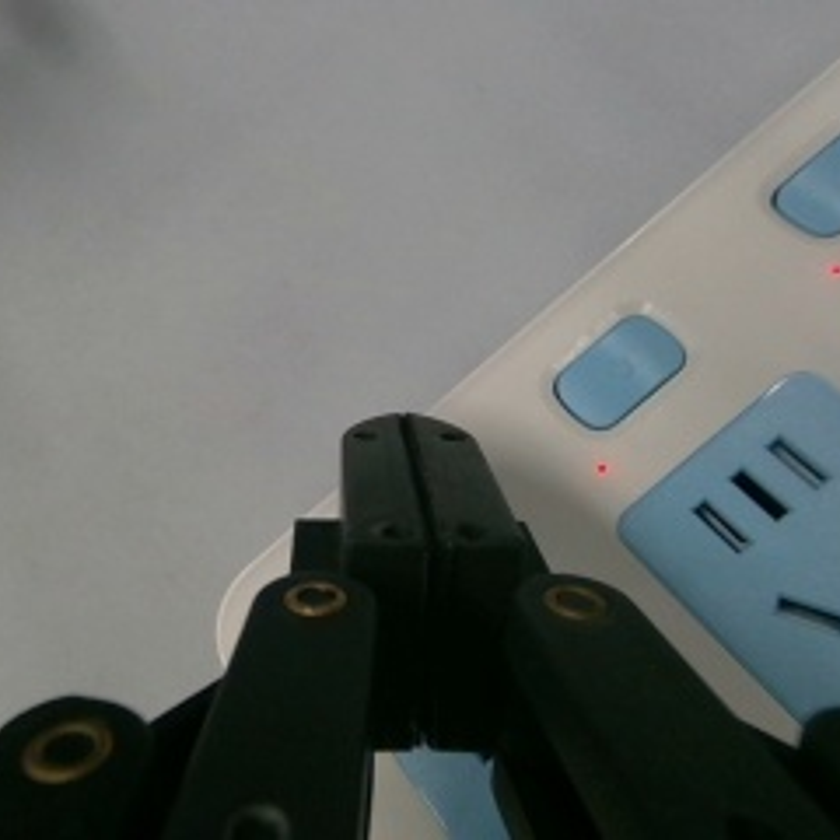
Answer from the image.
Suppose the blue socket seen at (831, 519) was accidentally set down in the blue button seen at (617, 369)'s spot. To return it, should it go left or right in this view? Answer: right
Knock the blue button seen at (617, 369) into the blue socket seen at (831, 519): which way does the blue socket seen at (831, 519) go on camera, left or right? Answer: right
